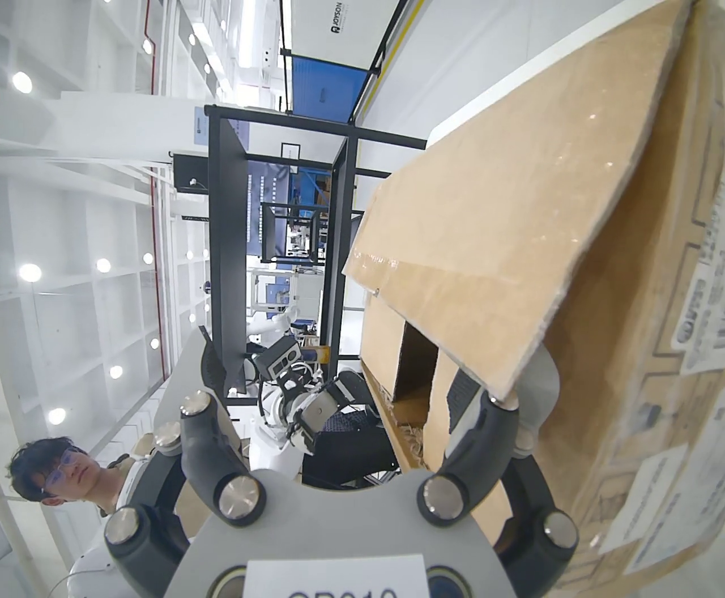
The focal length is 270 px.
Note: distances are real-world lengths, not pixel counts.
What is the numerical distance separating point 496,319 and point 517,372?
2.0 centimetres

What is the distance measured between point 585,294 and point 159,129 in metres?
4.650

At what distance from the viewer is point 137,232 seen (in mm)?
4832

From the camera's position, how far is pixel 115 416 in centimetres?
426.4

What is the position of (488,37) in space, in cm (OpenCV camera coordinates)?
(64.0, -126.1, 122.4)

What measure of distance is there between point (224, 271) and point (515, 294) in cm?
77.1

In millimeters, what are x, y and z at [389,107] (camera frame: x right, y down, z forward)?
(300, -1726, 2437)

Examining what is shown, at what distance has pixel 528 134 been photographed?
10.4cm

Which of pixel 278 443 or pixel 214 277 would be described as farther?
pixel 214 277

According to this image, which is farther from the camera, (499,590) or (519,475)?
(519,475)

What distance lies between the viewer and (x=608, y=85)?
0.243ft

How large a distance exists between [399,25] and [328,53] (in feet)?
2.330

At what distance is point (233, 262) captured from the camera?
2.687ft

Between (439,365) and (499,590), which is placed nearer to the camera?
(499,590)

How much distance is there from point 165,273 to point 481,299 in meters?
5.956

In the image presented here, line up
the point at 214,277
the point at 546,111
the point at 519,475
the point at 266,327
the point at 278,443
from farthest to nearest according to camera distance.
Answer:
the point at 266,327, the point at 214,277, the point at 278,443, the point at 546,111, the point at 519,475

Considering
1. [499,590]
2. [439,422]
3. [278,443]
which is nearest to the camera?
[499,590]

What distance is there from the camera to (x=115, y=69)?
3498 millimetres

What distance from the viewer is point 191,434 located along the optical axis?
0.070m

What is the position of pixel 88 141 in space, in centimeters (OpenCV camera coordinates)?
(-340.4, -197.5, 317.8)

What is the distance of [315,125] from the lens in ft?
2.158

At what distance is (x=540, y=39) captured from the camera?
0.945m

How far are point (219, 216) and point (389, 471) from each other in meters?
0.974
